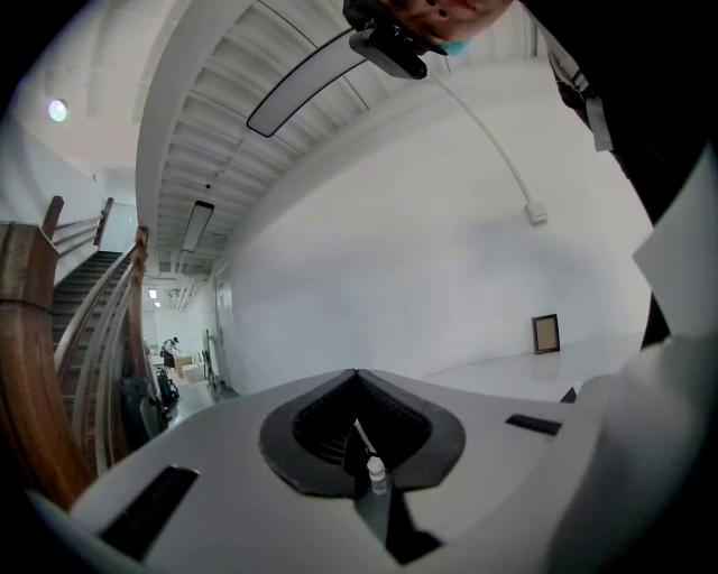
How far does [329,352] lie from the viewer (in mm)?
1095

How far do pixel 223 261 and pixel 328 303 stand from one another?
8.804 feet

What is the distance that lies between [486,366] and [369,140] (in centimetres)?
149.5

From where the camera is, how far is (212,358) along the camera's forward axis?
2917mm

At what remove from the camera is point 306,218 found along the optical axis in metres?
1.27

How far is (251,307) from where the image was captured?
1774 millimetres

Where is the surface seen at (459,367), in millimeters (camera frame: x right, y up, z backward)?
(458, -368, -669)

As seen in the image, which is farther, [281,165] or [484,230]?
[281,165]

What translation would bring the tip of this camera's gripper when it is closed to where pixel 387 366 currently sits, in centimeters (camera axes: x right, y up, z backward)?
(14.7, -37.7, -75.5)

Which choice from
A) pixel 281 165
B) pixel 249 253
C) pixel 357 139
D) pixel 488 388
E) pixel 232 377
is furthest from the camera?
pixel 232 377

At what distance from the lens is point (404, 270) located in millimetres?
838

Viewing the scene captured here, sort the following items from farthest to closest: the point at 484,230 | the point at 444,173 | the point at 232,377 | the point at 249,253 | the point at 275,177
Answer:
the point at 232,377, the point at 249,253, the point at 275,177, the point at 444,173, the point at 484,230

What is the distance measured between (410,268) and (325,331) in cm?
68.3

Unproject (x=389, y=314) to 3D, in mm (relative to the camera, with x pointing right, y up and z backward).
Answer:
(161, -146, -873)

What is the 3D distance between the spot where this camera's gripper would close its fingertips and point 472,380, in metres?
0.69

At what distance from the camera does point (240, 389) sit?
2139mm

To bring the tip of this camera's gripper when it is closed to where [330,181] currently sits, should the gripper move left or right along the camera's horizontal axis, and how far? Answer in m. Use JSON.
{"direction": "left", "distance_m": 0.222}

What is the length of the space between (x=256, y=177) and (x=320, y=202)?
3.370ft

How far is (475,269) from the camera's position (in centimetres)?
65.8

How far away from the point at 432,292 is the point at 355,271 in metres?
0.45

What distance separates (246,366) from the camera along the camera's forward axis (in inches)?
75.64

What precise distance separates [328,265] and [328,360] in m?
0.65

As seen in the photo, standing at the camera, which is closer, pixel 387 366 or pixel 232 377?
pixel 387 366

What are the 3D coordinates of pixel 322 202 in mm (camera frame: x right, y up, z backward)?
(-272, 633, -1184)

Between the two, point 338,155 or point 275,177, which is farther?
point 275,177

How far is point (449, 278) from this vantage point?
71.9 cm

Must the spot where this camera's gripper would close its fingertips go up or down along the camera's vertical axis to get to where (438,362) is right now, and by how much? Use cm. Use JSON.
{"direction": "down", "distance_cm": 30.7}
